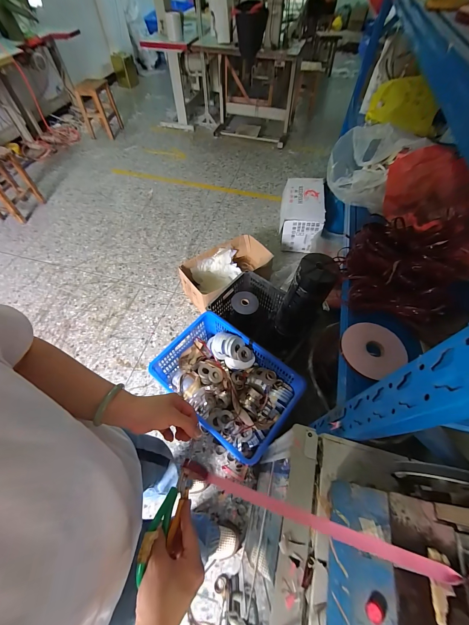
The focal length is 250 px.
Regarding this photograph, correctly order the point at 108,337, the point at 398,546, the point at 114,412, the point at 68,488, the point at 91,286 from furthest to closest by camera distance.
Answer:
the point at 91,286
the point at 108,337
the point at 114,412
the point at 398,546
the point at 68,488

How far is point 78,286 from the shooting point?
5.758 feet

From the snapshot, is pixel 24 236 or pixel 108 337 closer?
pixel 108 337

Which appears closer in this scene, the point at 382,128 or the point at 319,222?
the point at 382,128

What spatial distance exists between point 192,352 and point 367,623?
41.65 inches

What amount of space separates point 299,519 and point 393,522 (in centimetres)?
10.5

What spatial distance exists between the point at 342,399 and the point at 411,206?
59.7 centimetres

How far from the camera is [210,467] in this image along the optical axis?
3.786 feet

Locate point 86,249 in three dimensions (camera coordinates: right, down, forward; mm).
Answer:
(-1164, -491, 1935)

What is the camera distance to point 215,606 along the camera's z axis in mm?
918

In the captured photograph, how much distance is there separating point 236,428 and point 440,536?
906 millimetres

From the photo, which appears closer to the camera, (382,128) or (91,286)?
(382,128)

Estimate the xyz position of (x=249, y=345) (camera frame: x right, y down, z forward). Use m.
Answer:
(0.073, 0.156, 1.179)

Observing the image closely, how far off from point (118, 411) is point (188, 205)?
89.47 inches

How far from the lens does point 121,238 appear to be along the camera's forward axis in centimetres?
200.5

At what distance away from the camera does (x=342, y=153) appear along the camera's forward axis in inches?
37.32

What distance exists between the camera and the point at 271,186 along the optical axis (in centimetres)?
251.5

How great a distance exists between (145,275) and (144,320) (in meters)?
0.388

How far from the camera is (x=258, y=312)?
1.525 meters

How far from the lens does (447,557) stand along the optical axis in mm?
262

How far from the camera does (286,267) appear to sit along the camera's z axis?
5.920 feet

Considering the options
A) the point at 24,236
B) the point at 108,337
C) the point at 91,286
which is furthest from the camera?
the point at 24,236

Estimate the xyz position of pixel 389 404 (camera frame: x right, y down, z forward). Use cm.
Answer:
(23.1, 13.7, 36.8)
